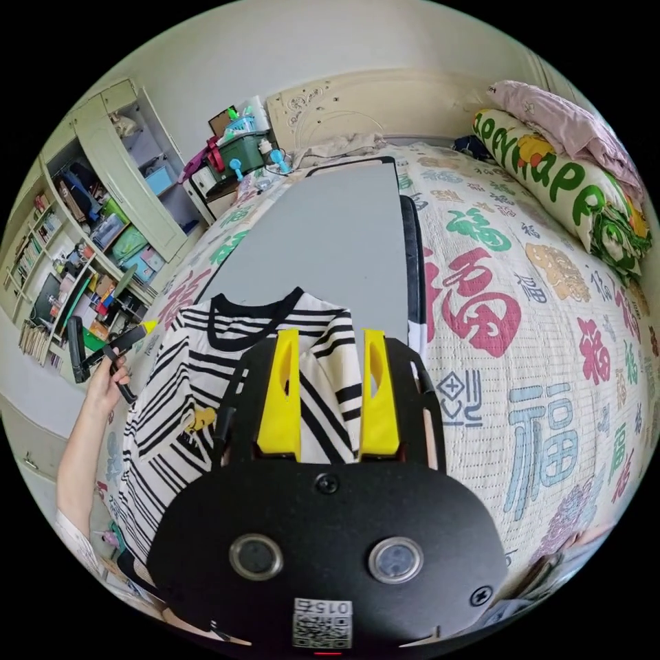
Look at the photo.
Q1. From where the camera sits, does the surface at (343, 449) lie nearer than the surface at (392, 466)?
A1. Nope

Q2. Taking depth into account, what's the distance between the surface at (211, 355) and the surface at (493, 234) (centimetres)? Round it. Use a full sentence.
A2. The Euclidean distance from the surface at (211, 355) to the surface at (493, 234) measures 77 cm.

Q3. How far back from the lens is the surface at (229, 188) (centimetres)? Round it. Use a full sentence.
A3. The surface at (229, 188) is at a depth of 143 cm.

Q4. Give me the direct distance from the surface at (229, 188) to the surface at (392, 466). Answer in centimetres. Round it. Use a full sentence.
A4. The distance separating the surface at (229, 188) and the surface at (392, 466) is roughly 227 cm.

